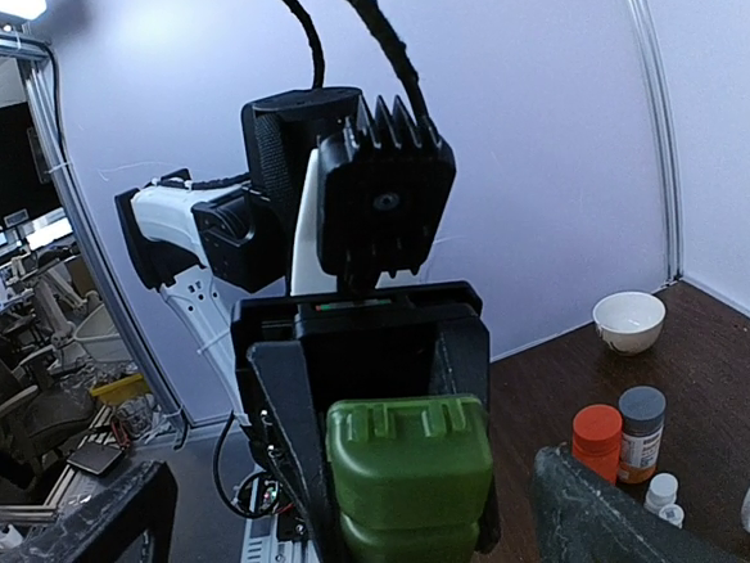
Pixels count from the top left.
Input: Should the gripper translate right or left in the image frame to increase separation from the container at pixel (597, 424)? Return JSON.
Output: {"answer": "left"}
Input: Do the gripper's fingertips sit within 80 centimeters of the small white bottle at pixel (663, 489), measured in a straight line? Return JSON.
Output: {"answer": true}
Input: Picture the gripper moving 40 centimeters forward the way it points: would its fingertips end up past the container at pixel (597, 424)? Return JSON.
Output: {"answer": true}
